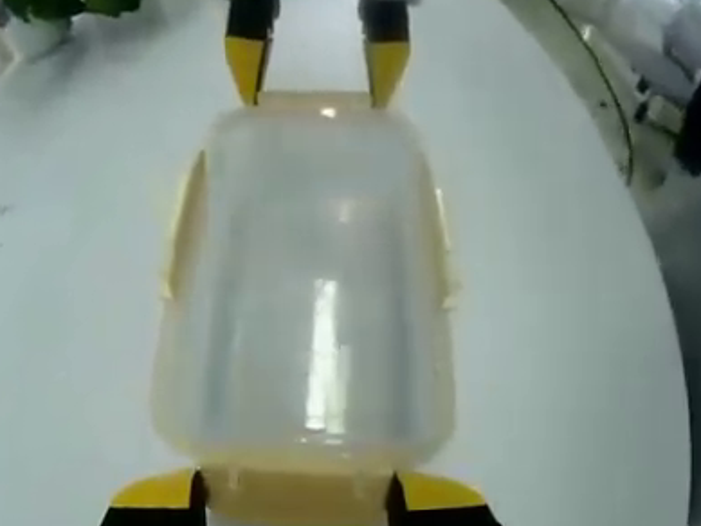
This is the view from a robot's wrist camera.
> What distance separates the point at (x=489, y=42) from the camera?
It's about 0.405 metres away.
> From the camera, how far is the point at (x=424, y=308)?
Around 0.203 metres.
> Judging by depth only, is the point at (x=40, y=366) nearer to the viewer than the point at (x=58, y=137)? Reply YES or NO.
YES
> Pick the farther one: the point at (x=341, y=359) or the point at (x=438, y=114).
The point at (x=438, y=114) is the more distant one.
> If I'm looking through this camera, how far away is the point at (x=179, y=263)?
About 0.202 metres from the camera.
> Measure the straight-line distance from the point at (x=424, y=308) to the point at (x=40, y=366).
I get 0.247 metres.
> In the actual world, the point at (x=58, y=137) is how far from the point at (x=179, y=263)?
Straight line: 0.255 metres.
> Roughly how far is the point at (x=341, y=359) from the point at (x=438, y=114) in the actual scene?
approx 0.238 metres
